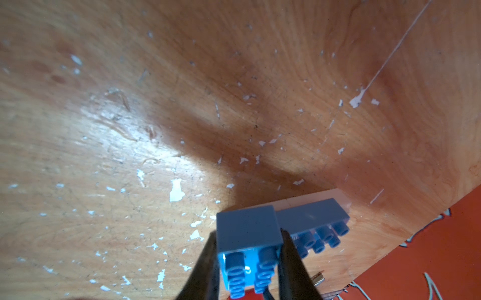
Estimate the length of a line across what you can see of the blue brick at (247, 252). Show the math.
Real size ≈ 3.0 cm
Opposite edges: (218, 257), (280, 248)
Apparent size = √((280 - 218)² + (257 - 248)²) = 63 px
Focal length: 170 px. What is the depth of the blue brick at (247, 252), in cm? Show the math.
Distance from the camera = focal length × real size / apparent size = 170 × 3.0 / 63 = 8.1 cm
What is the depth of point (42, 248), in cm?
10.2
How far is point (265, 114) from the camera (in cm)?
10.3
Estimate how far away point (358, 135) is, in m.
0.144
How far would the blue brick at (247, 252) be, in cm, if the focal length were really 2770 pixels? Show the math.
Distance from the camera = focal length × real size / apparent size = 2770 × 3.0 / 63 = 131.9 cm
